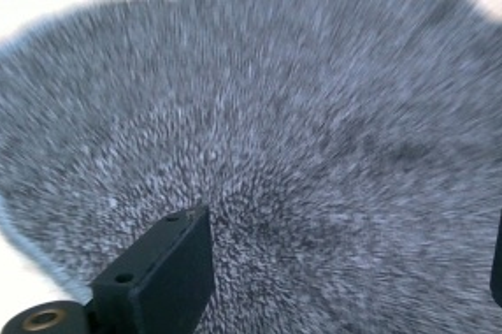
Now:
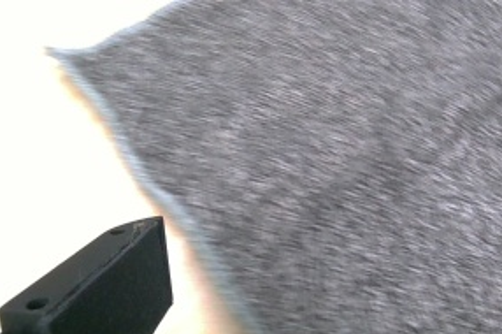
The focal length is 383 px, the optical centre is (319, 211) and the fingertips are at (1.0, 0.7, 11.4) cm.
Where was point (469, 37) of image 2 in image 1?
[370, 46]
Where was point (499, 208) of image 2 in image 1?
[388, 219]
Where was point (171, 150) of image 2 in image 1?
[39, 185]
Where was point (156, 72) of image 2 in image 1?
[28, 95]
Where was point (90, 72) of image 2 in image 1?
out of view
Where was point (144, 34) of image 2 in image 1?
[18, 52]
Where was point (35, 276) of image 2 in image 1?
out of view
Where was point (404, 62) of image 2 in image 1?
[300, 74]
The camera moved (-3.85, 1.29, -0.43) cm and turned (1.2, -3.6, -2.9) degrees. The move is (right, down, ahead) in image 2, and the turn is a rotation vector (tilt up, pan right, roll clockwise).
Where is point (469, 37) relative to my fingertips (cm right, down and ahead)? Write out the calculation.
In image 1: (370, 46)
Lens distortion: small
With the camera's turn undone = (370, 46) rotated by (-1.2, 3.6, 2.9) degrees = (402, 57)
Parallax in x = 402 - 469 = -67 px
Pixels from centre = 402 - 319 = 83 px
Depth = (focal length * move right - pixels from centre * move ahead) / parallax = (383 * (-3.85) - 83 * (-0.43)) / (-67) = (-1474.55 - (-35.69)) / (-67) = -1438.86 / (-67) = 21.5 cm
Right of the camera = (x - centre x) * depth / focal length = (469 - 319) * 21.5 / 383 = 8.4 cm
Down from the camera = (y - centre y) * depth / focal length = (37 - 211) * 21.5 / 383 = -9.8 cm
From the fingertips = (right, down, depth) - fingertips = (8.4, -9.8, 21.5) - (1.0, 0.7, 11.4) = (7.4, -10.5, 10.1) cm
Would closing now pinch that exact spot? no
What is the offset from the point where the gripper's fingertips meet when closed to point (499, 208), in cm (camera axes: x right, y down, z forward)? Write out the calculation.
In image 1: (388, 219)
Lens distortion: small
With the camera's turn undone = (388, 219) rotated by (-1.2, 3.6, 2.9) degrees = (413, 231)
Parallax in x = 413 - 499 = -86 px
Pixels from centre = 413 - 319 = 94 px
Depth = (focal length * move right - pixels from centre * move ahead) / parallax = (383 * (-3.85) - 94 * (-0.43)) / (-86) = (-1474.55 - (-40.42)) / (-86) = -1434.13 / (-86) = 16.7 cm
Right of the camera = (x - centre x) * depth / focal length = (499 - 319) * 16.7 / 383 = 7.8 cm
Down from the camera = (y - centre y) * depth / focal length = (208 - 211) * 16.7 / 383 = -0.1 cm
From the fingertips = (right, down, depth) - fingertips = (7.8, -0.1, 16.7) - (1.0, 0.7, 11.4) = (6.8, -0.8, 5.3) cm
Would closing now pinch that exact spot? no
